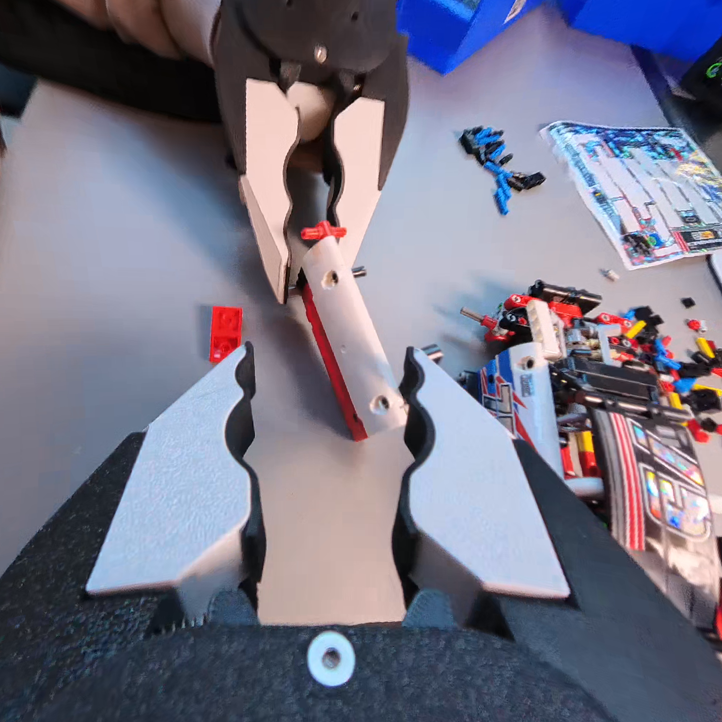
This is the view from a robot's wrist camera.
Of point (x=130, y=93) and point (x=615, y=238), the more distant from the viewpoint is point (x=615, y=238).
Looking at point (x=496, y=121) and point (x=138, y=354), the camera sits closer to point (x=138, y=354).
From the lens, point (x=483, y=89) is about 405 millimetres away.
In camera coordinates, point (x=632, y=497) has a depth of 159 millimetres.
